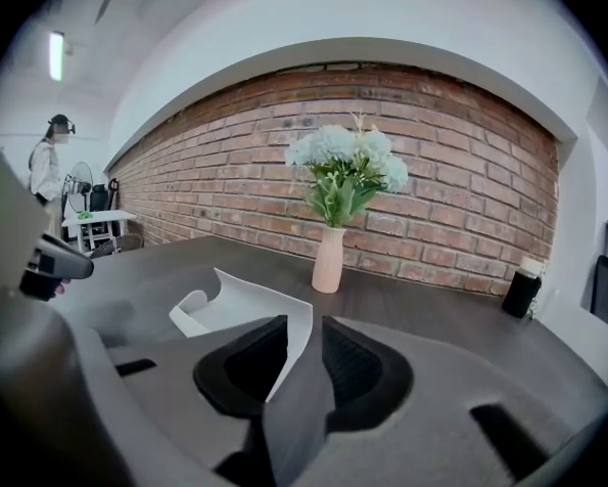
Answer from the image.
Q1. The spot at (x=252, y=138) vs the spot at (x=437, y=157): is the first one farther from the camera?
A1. Yes.

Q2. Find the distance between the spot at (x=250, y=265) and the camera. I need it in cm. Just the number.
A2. 38.6

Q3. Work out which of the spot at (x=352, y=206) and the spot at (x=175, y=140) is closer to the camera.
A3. spot at (x=352, y=206)

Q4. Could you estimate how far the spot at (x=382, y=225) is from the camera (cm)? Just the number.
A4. 41.1

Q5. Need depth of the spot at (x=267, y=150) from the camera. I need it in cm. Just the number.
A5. 48.6

